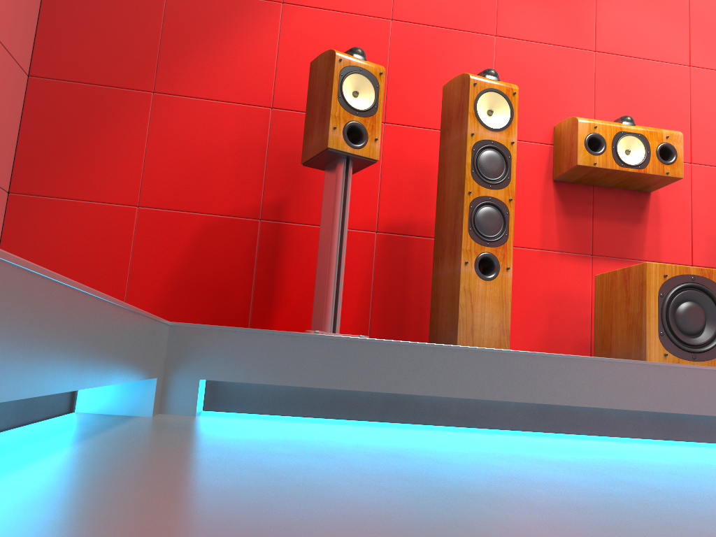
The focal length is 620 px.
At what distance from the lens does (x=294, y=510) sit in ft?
2.29

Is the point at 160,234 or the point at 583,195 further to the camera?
the point at 583,195

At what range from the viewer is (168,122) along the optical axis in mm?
2619

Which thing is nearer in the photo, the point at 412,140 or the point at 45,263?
the point at 45,263

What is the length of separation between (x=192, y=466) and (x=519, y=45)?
2.61 meters

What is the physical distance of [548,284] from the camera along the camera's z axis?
2.77 m

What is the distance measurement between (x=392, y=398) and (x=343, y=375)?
284 mm

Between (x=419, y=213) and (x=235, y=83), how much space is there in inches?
38.5

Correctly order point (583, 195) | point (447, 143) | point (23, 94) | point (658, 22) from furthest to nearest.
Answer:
point (658, 22) → point (583, 195) → point (23, 94) → point (447, 143)

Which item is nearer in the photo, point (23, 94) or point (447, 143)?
point (447, 143)

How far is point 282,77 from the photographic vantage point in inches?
107

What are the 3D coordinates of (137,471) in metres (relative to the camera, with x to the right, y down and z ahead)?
(-0.30, 0.28, 0.86)

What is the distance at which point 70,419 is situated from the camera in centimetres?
142

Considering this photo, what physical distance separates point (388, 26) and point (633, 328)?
5.54 ft

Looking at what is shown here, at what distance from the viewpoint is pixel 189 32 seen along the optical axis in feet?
8.83

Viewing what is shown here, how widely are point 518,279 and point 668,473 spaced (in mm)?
1532

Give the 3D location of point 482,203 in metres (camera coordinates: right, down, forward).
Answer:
(0.44, -0.23, 2.18)

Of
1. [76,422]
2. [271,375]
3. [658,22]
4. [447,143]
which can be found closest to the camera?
[76,422]

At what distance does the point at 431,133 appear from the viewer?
2.79 meters

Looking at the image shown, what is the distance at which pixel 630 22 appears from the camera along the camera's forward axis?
9.96 feet

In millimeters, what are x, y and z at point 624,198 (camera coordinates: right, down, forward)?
(1240, -324, 2890)

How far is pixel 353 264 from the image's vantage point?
2650 millimetres

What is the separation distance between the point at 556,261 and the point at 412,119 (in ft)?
2.98
